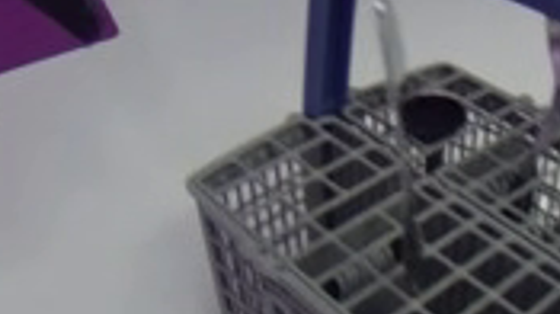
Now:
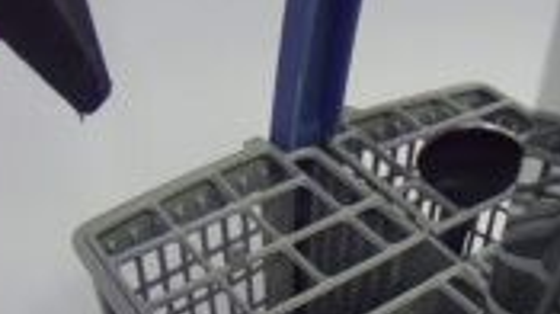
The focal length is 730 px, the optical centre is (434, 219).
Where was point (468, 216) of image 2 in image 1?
[434, 149]
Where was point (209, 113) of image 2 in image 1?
[246, 99]
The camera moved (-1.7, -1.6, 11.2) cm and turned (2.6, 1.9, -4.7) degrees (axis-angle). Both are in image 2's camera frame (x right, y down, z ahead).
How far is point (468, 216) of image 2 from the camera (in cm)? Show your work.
Same point in image 1: (434, 149)
Lens distortion: small
With the camera's turn undone = (434, 149) rotated by (-2.6, -1.9, 4.7) degrees = (414, 181)
Disparity in x = 414 - 468 = -54 px
Pixels from centre = 414 - 434 = -20 px
Depth = (focal length · move right - pixels from centre · move ahead) / disparity = (730 · (-1.7) - (-20) · 11.2) / (-54) = (-1241 - (-224)) / (-54) = -1017 / (-54) = 18.8 cm
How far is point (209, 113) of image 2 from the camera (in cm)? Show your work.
Same point in image 1: (246, 99)
Lens distortion: too large to triangulate
Depth by eye ≈ 43.1 cm
